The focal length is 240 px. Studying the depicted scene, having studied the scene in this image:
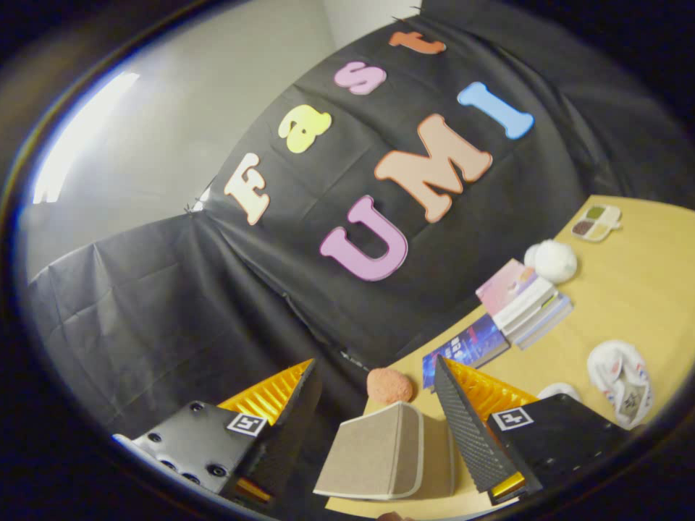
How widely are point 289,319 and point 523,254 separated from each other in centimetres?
102.7

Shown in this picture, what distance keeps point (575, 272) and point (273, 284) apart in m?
1.170

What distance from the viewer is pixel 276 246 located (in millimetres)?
1075

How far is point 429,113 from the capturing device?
677mm

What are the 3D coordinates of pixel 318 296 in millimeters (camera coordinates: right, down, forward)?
(-130, 182, 1049)

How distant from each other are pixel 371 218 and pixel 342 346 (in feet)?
2.218

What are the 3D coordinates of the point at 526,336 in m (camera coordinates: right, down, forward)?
(0.403, 0.198, 0.402)

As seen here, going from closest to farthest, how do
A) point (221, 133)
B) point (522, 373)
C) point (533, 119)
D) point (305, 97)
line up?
point (522, 373)
point (533, 119)
point (305, 97)
point (221, 133)

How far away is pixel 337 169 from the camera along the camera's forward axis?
0.866m

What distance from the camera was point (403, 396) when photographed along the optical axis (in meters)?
0.553

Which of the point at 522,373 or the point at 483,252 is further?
the point at 483,252

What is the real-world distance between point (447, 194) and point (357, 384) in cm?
100.4

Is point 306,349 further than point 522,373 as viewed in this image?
Yes

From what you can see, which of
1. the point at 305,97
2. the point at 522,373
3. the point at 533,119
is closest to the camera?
the point at 522,373

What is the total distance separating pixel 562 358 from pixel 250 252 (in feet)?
4.049

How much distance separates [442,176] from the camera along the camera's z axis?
74.6 cm

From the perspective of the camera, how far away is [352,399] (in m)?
0.892

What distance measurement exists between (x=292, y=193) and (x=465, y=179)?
68.9cm

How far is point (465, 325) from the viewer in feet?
2.290

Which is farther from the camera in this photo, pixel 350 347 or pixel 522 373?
pixel 350 347

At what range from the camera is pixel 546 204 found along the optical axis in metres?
0.635

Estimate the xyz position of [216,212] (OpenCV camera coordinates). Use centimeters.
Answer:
(-72.0, -30.2, 113.8)

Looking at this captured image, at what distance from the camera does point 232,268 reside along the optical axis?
102.8 centimetres
